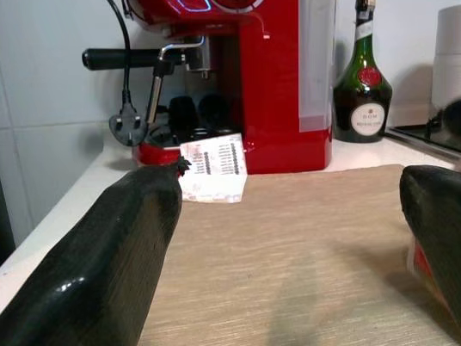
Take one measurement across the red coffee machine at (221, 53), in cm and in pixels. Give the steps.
Physical size ≈ 21.0 cm
Endpoints: (156, 53), (333, 53)
Apparent size = 333 - 156 = 177 px
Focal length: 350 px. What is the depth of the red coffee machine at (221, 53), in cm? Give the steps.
Distance = focal length × physical size / apparent size = 350 × 21.0 / 177 = 41.5 cm
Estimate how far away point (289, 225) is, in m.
0.295
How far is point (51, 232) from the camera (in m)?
0.299
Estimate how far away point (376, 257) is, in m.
0.244
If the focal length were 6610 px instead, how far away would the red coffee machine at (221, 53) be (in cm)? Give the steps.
Distance = focal length × physical size / apparent size = 6610 × 21.0 / 177 = 784.2 cm
